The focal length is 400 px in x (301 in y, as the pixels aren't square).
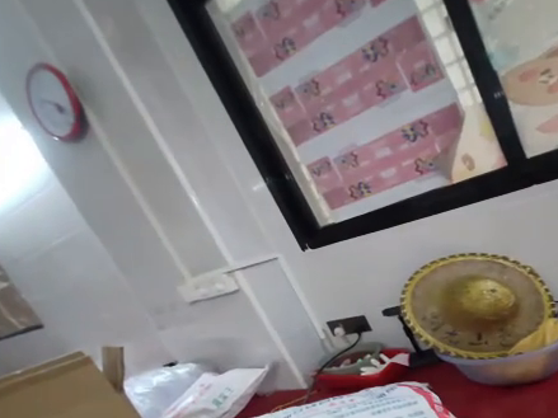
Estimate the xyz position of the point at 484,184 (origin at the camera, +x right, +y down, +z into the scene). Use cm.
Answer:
(59.0, -9.1, 114.0)

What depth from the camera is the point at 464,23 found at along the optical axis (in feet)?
3.689

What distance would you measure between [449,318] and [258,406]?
0.874m

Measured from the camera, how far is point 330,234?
145.1cm

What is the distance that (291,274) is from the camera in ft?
4.942

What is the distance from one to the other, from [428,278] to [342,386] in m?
0.527

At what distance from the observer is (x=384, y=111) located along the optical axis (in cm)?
129.5

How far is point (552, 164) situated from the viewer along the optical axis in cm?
103.6

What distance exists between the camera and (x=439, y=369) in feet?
3.329

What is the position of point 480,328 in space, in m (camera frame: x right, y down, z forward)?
(0.527, 0.403, 0.914)

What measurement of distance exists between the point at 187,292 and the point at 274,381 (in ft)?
1.870

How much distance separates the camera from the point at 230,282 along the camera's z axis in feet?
4.438

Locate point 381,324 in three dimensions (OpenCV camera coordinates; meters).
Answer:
(0.372, 0.549, 1.329)

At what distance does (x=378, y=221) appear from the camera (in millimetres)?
1338

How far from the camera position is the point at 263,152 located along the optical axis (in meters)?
1.529

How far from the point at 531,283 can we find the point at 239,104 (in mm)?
1208

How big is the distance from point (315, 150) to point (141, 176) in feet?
1.969
